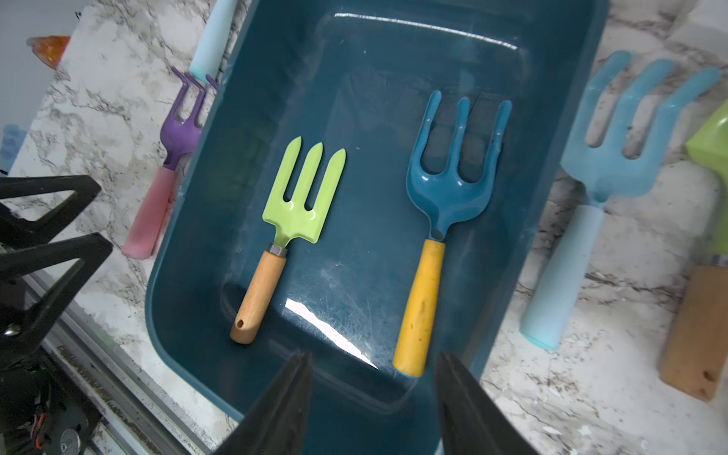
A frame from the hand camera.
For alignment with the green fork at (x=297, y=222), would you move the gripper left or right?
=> The green fork at (x=297, y=222)? left.
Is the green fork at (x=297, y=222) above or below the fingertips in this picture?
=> The green fork at (x=297, y=222) appears above the fingertips in the picture.
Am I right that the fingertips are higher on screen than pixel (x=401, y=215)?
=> No.
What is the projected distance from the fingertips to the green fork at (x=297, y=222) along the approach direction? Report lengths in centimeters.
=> The green fork at (x=297, y=222) is 15.7 centimeters ahead.
